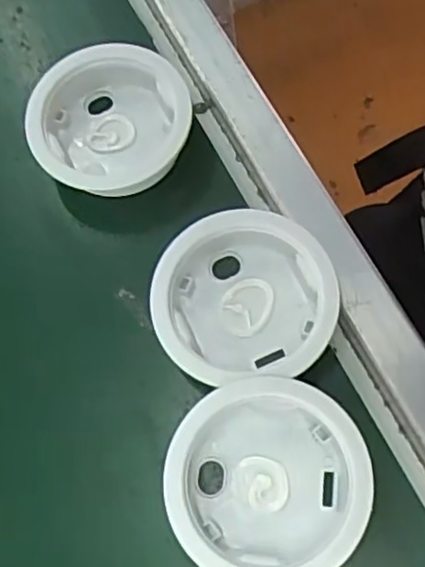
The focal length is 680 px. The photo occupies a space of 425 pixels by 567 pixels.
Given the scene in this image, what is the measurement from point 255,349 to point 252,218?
54 mm

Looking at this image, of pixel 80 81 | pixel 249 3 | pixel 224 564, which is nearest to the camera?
pixel 224 564

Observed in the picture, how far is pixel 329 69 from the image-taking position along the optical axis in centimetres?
126.0

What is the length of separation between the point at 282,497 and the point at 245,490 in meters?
0.014

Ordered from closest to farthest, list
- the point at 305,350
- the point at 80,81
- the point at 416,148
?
the point at 305,350
the point at 80,81
the point at 416,148

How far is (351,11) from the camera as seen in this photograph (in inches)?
49.77

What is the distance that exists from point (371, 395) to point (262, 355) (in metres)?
0.047

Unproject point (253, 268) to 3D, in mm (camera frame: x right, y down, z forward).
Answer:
(18, -6, 291)

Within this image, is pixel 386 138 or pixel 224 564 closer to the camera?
pixel 224 564

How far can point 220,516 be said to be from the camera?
0.258m

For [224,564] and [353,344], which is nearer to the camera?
[224,564]

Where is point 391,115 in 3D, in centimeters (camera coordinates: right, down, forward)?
(32.3, -30.3, 121.4)

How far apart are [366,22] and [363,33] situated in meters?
0.020

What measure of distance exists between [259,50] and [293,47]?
0.214 ft

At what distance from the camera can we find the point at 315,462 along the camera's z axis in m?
0.263

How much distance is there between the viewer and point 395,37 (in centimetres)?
130.5

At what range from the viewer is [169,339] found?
0.264m

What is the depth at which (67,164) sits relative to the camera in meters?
0.301

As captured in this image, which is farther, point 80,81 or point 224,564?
point 80,81

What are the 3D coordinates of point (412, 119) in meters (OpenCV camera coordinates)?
(0.361, -0.295, 1.210)

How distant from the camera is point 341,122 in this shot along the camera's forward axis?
3.956 ft

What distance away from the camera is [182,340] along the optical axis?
0.265m

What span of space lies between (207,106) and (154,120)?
2.6cm
